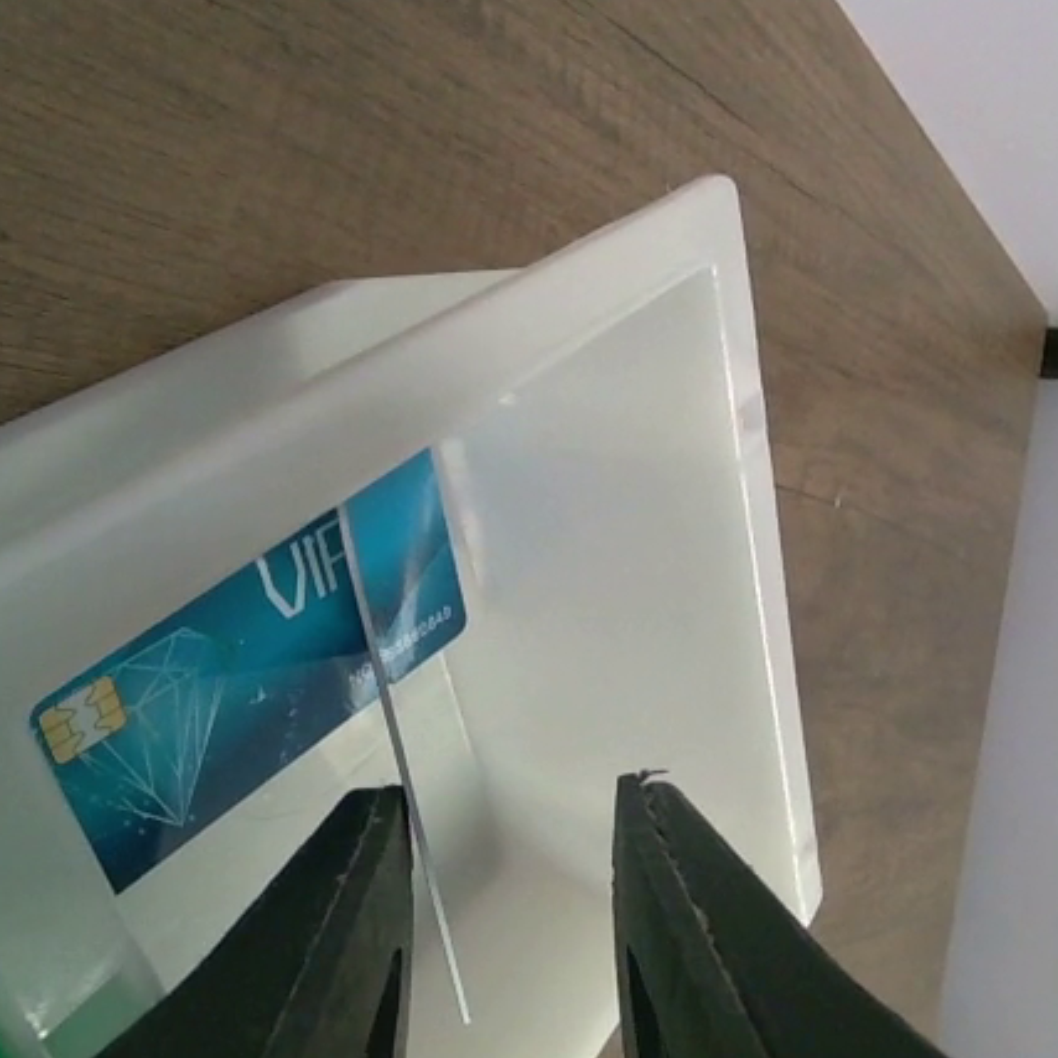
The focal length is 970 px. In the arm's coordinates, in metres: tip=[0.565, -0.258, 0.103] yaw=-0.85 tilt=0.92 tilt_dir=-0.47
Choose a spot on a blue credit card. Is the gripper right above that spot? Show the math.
Blue credit card: pixel (239, 687)
Spot straight below the gripper: (138, 690)
Offset right in the picture ~ 0.017 m
Offset up in the picture ~ -0.005 m
Picture right, in the arm's axes = (cos(yaw), sin(yaw)) = (cos(-0.85), sin(-0.85)) = (0.660, -0.751)
Picture up, in the arm's axes = (-sin(yaw), cos(yaw)) = (0.751, 0.660)
Move = offset right * picture right + offset up * picture up = 0.017 * (0.660, -0.751) + (-0.005) * (0.751, 0.660) = (0.007, -0.016) m
New position = tip + move = (0.565, -0.258) + (0.007, -0.016) = (0.572, -0.274) m
Length of the move = sqrt(0.007**2 + (-0.016)**2) = 0.017 m
Lined up (within 0.02 m)? 0.017 < 0.02, so yes
